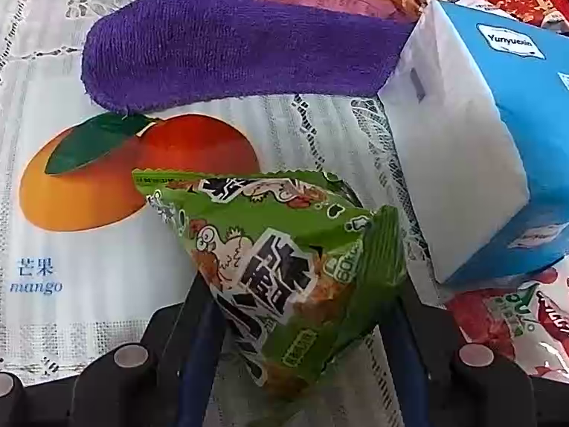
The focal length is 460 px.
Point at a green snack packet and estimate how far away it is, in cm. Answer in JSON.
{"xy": [303, 268], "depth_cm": 8.7}
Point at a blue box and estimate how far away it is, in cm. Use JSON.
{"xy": [538, 144], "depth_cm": 12.1}
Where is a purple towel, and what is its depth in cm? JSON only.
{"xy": [195, 40], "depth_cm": 15.2}
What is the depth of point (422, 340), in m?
0.084
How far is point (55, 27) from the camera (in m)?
0.171
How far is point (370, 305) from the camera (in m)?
0.093
